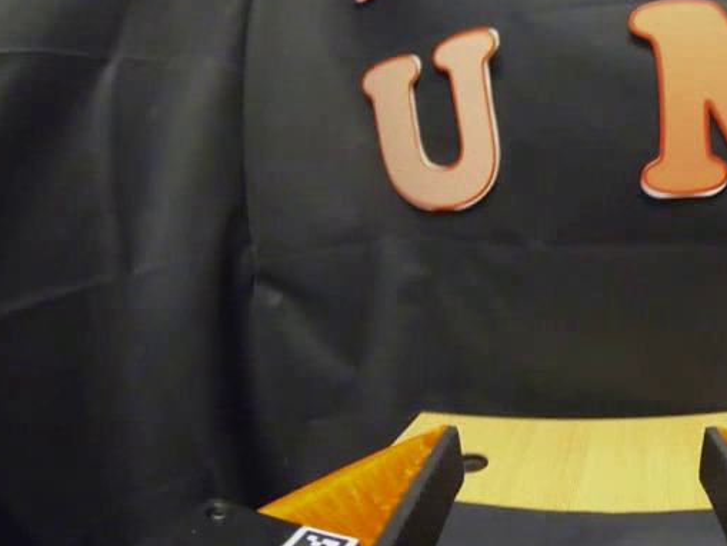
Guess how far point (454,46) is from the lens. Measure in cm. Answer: 65.8 cm
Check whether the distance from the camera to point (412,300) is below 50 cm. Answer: no
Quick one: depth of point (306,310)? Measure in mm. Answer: 959 mm
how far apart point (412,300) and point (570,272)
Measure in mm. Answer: 305 mm
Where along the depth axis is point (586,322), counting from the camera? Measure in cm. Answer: 63.0 cm
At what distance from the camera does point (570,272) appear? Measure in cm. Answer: 62.8 cm
